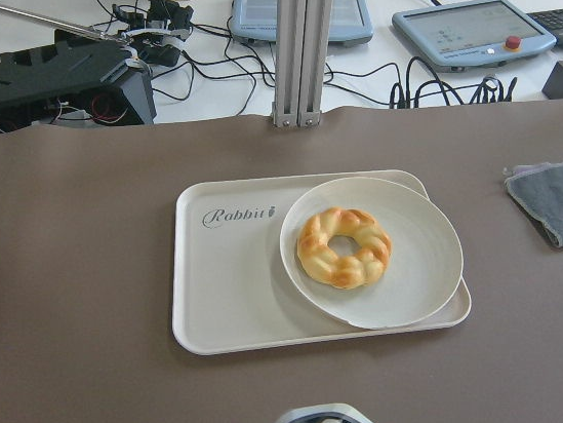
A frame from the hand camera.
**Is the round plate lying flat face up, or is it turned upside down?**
Face up

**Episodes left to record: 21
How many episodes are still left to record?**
21 episodes

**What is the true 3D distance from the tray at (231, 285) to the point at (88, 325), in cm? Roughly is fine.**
14 centimeters

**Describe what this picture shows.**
A ring-shaped bread sits on a round white plate resting on a pale tray with "Rabbit" written on it, on a brown table with cables and electronic devices behind.

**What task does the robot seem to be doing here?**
It seems to be handling a ring-shaped piece of bread, perhaps moving it on or off a plate.

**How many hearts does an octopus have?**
An octopus has three hearts.

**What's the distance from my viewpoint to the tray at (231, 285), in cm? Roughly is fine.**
51 centimeters

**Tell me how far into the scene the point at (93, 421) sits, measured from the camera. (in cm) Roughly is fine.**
42 centimeters

